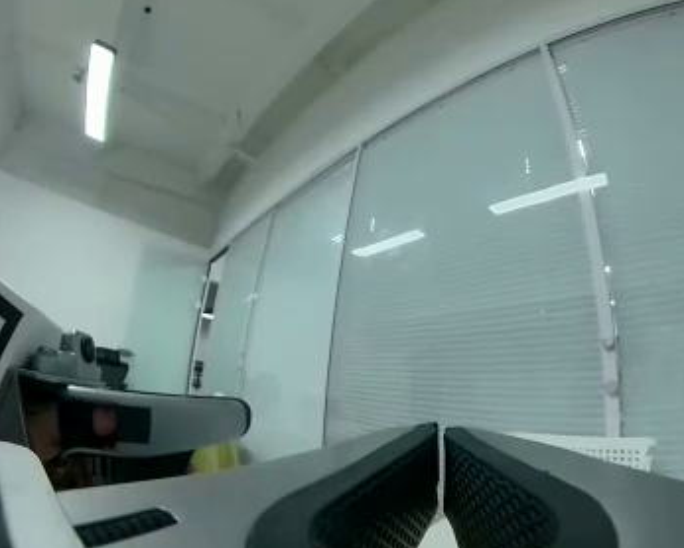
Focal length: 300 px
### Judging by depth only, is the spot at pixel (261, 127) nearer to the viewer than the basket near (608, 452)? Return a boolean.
False

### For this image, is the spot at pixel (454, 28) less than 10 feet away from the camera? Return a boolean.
True

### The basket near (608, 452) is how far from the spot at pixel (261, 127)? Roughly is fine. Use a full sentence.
A string stretched from the spot at pixel (261, 127) to the basket near (608, 452) would measure 13 feet.

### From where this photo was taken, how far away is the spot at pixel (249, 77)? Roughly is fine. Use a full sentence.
The range from the camera to the spot at pixel (249, 77) is 9 feet.

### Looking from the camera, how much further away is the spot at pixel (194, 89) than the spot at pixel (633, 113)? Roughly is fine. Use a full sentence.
Seen from the camera, the spot at pixel (194, 89) lies further off than the spot at pixel (633, 113) by about 8 feet.

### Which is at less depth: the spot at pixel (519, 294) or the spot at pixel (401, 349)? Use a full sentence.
Checking the spot at pixel (519, 294) against the spot at pixel (401, 349), the one with less depth is the spot at pixel (519, 294).

